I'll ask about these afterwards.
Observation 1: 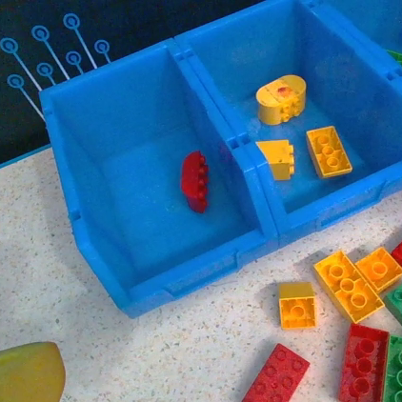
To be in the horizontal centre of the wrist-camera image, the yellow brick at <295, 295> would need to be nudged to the left.
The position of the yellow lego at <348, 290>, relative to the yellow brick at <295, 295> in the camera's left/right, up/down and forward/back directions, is 0.05 m right, 0.00 m up and 0.01 m forward.
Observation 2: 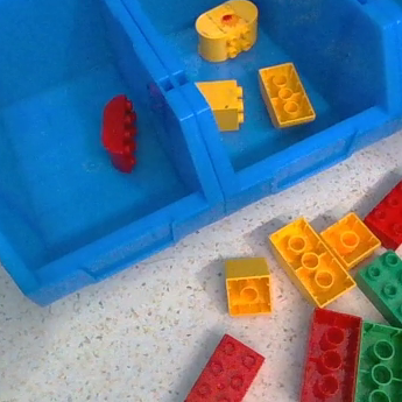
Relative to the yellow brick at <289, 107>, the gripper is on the left.
